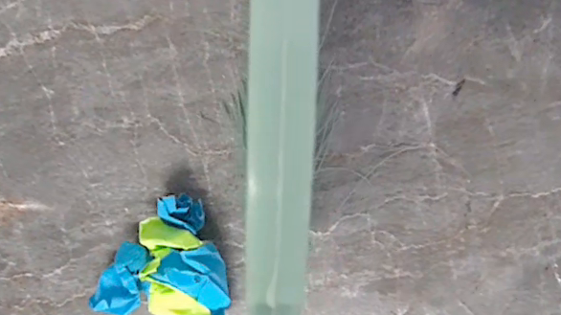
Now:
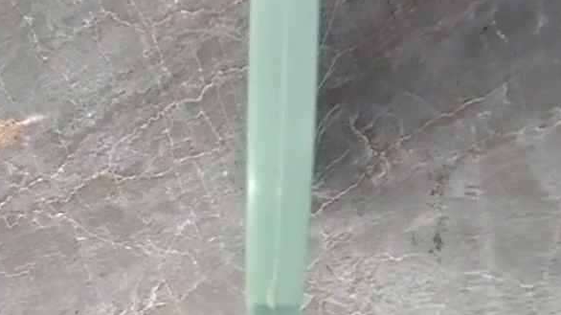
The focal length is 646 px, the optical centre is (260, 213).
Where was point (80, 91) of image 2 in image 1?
[101, 194]
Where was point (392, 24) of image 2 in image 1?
[462, 236]
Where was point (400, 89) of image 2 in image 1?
[454, 298]
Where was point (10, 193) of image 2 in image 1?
out of view
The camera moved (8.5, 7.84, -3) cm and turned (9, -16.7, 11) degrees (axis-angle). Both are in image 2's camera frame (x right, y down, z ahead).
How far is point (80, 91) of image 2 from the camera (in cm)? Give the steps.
Match in image 1: (101, 194)
Lens distortion: small, but non-square pixels can throw off triangulation
Depth by eye ≈ 25.5 cm
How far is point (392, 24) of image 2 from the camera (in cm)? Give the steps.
Match in image 1: (462, 236)
Lens distortion: small, but non-square pixels can throw off triangulation
Depth by eye ≈ 21.3 cm
